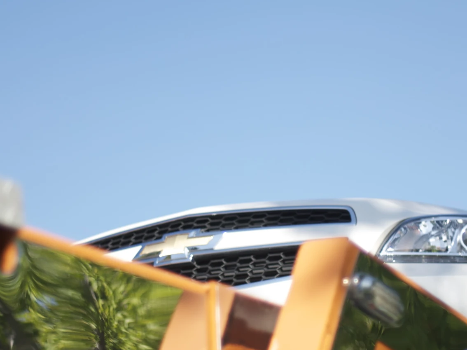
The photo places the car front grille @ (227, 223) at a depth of 4.6 m.
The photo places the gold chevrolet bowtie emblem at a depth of 4.4 m.
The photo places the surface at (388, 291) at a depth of 2.5 m.
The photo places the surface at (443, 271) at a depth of 4.1 m.
